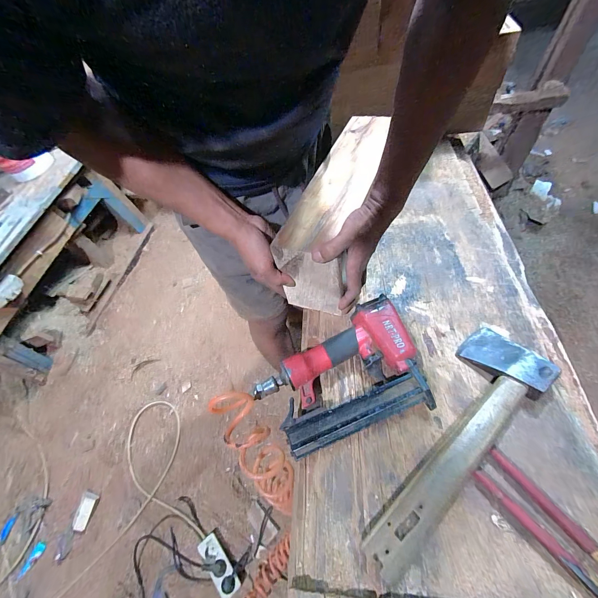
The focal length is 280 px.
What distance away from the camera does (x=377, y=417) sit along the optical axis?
38.1cm

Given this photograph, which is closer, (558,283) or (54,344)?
(54,344)

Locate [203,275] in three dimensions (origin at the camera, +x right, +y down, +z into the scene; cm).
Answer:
(-48.3, -11.7, 143.4)

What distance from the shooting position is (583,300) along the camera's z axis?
51.51 inches

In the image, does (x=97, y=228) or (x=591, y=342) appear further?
(x=97, y=228)

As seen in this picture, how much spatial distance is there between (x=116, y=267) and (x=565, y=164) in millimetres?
2642

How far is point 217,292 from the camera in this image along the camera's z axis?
4.470ft

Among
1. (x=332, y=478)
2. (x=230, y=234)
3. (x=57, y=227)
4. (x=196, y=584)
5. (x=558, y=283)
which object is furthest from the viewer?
(x=558, y=283)

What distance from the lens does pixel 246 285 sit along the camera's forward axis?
1.911ft

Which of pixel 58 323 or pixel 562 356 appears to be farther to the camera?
pixel 58 323

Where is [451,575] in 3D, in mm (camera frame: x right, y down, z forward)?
(165, 299, 307)

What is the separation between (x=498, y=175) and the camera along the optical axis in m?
1.36

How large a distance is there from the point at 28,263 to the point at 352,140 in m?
1.26

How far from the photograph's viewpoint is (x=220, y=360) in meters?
1.18

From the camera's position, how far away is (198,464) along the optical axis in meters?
1.00

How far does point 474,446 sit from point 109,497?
1.23m

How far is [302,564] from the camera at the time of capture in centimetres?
32.9

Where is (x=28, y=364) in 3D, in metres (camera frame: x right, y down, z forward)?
(-1.109, 0.268, 1.164)

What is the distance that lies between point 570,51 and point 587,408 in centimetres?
132.3

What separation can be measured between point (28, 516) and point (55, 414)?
0.35 m

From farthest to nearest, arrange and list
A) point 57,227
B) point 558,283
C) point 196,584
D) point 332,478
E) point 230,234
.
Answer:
point 558,283 > point 57,227 > point 196,584 > point 230,234 > point 332,478

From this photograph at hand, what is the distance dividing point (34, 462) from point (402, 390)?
149.8 centimetres

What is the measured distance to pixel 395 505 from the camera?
326mm
